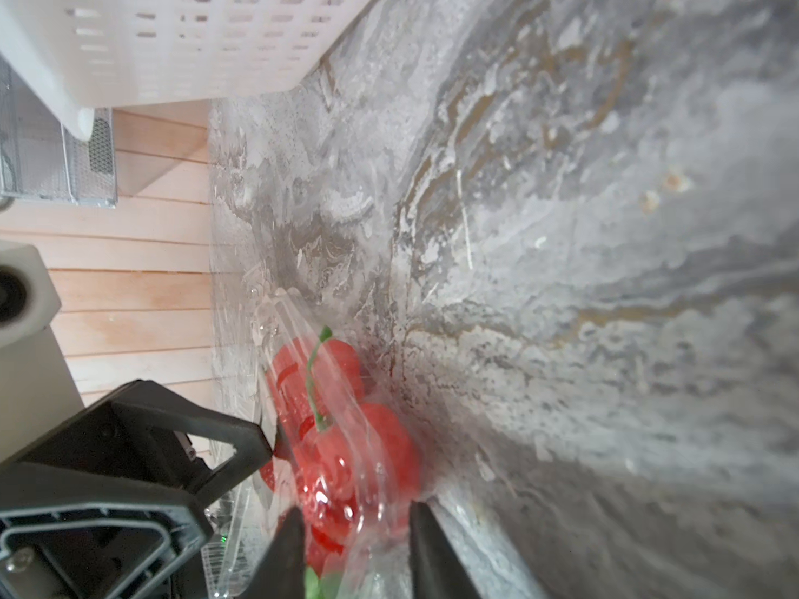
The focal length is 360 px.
Question: What's the z-distance of the white basket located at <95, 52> from the camera? Tell me briefly.
Answer: Approximately 116 mm.

Question: What side-to-side motion aligns the claw with the white basket? Tell me briefly.
Answer: I'd say 86 mm left.

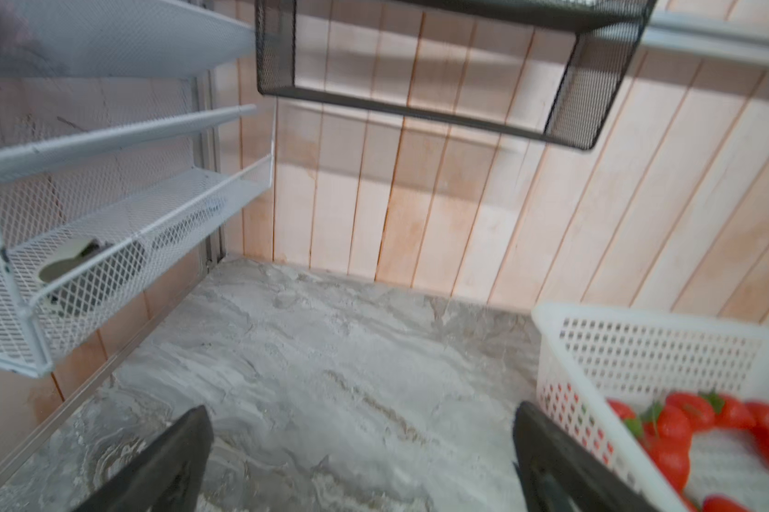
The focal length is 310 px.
Question: What's the z-distance of the white basket located at <628, 355> from the camera? Tell me briefly.
Answer: Approximately 349 mm.

Question: What side-to-side motion aligns the claw with the white basket located at <628, 355>? Tell me briefly.
Answer: I'd say 302 mm right.

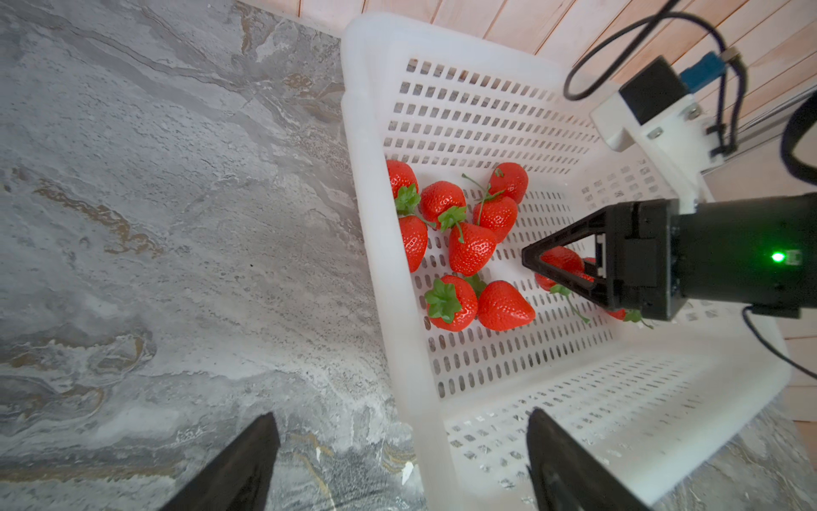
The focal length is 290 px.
Question: What's the z-distance of the white basket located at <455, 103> from the camera? Tell me briefly.
Answer: Approximately 212 mm.

Question: What side-to-side motion aligns the claw with the white basket? Tell me briefly.
Answer: I'd say 40 mm right.

